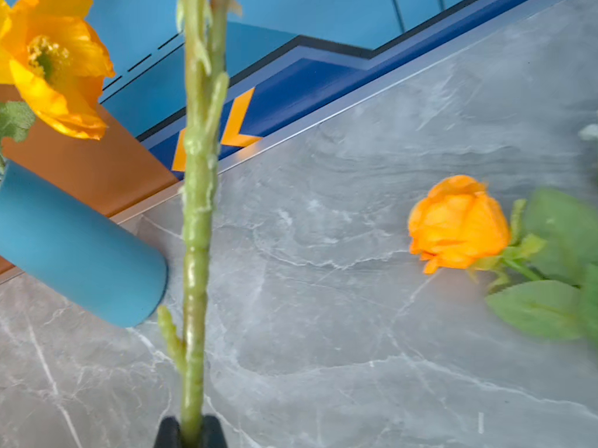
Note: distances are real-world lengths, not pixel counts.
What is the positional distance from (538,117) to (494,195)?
7.0 cm

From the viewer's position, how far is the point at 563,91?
374 mm

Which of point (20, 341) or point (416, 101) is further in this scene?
point (20, 341)

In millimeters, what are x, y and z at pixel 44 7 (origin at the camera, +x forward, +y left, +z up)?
(107, 80, 65)

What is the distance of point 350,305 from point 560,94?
0.224 m

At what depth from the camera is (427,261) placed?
35.0 centimetres

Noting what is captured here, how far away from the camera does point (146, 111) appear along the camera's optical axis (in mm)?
454

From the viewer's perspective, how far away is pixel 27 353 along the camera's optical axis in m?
0.494

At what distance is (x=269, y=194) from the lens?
44.6 centimetres

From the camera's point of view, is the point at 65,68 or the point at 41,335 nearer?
the point at 65,68

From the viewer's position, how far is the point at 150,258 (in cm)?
42.3

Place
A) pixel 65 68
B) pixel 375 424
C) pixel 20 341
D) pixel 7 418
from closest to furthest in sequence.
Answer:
pixel 65 68, pixel 375 424, pixel 7 418, pixel 20 341

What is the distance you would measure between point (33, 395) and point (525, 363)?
0.522 meters

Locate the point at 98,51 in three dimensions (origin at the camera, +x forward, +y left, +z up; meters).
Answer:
(0.128, 0.072, 0.059)

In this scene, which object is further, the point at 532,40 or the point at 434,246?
the point at 532,40

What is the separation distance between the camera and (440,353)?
0.318 metres

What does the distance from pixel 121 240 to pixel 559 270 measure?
0.354 metres

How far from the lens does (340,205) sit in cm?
40.5

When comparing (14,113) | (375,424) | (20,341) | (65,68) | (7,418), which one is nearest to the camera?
(65,68)

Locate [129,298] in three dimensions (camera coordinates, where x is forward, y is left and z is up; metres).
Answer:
(0.398, 0.184, -0.077)

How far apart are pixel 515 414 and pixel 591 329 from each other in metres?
0.064

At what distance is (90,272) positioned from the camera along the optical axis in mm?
355

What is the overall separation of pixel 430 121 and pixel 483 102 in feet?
0.135
